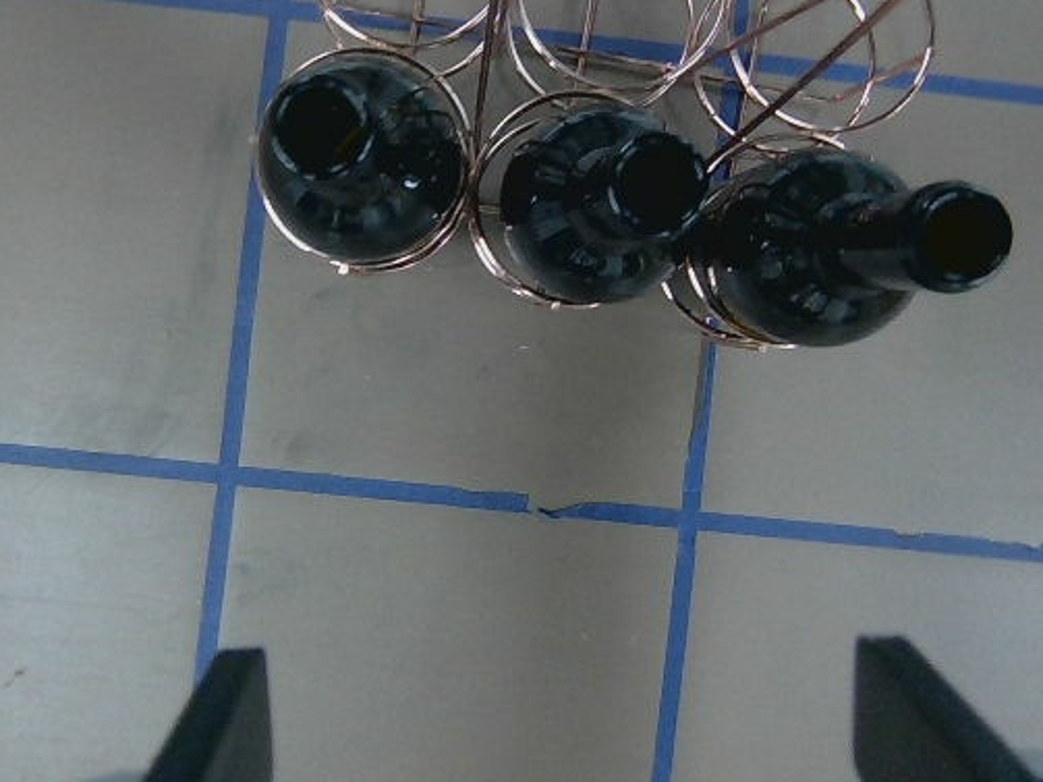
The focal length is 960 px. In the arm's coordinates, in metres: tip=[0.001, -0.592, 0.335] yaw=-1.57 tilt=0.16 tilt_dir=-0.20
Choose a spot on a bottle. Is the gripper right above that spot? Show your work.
Bottle: pixel (818, 245)
Spot straight below the gripper: (489, 465)
Gap right in the image ~ 0.103 m
Gap up in the image ~ 0.088 m
Image right, in the arm's axes = (cos(yaw), sin(yaw)) = (cos(-1.57), sin(-1.57)) = (0.001, -1.000)
Image up, in the arm's axes = (-sin(yaw), cos(yaw)) = (1.000, 0.001)
Move = gap right * image right + gap up * image up = 0.103 * (0.001, -1.000) + 0.088 * (1.000, 0.001) = (0.088, -0.103) m
Target = tip + move = (0.001, -0.592) + (0.088, -0.103) = (0.089, -0.695) m
Length of the move = sqrt(0.088**2 + (-0.103)**2) = 0.135 m
Lined up (within 0.02 m)? 0.135 >= 0.02, so no
